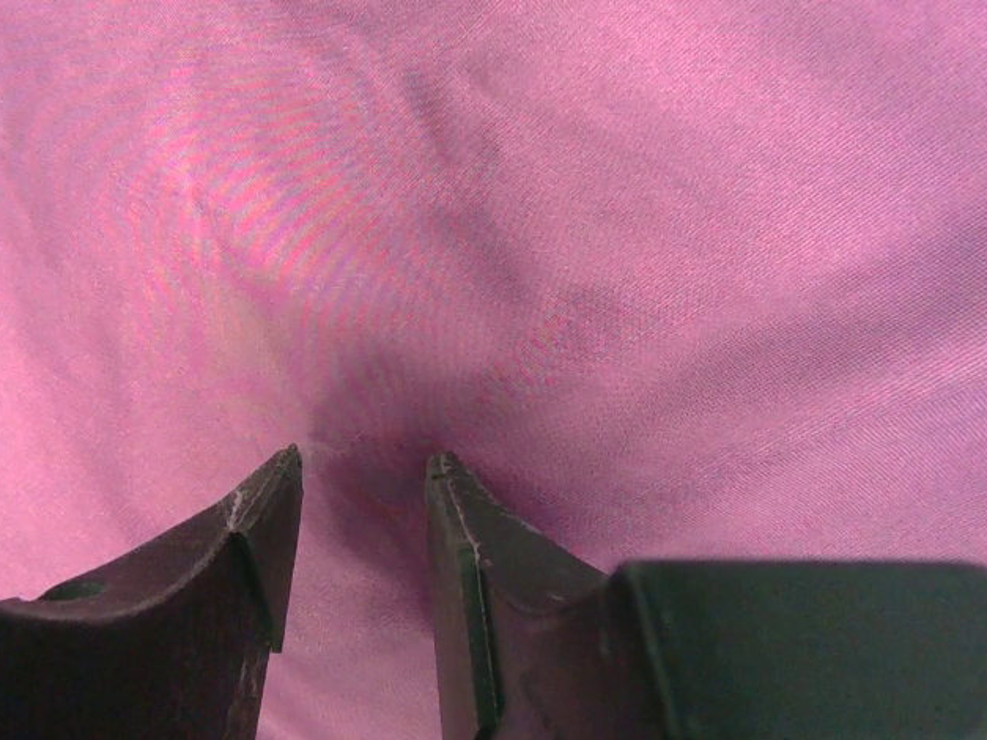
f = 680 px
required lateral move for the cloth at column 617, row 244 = right
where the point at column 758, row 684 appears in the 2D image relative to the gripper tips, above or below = below
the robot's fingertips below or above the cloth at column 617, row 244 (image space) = below
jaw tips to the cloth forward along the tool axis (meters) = 0.02
